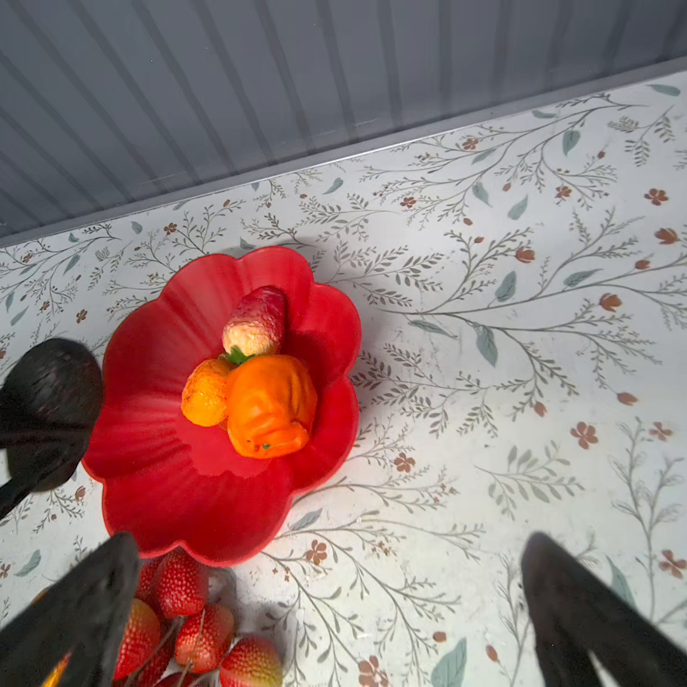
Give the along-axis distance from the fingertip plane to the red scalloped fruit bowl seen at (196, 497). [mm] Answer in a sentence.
Moving straight along its axis, the tool tip reaches the level of the red scalloped fruit bowl seen at (196, 497) after 167 mm.
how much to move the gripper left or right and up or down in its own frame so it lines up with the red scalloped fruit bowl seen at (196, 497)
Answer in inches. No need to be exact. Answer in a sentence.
The alignment correction needed for the red scalloped fruit bowl seen at (196, 497) in gripper coordinates is 4 in left and 7 in down.
